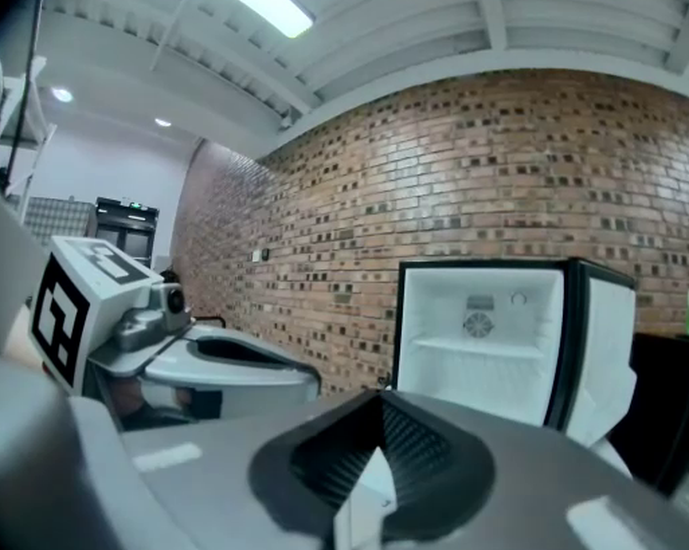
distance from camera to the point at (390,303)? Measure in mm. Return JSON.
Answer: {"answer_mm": 957}
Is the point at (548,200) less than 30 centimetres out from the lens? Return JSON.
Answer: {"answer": false}
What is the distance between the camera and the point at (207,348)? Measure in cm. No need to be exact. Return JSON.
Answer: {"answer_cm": 13}
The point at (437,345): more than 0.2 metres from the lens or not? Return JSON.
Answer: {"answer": true}
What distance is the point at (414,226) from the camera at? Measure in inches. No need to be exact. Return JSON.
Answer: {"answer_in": 37}
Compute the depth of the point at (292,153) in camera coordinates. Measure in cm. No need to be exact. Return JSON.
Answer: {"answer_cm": 170}
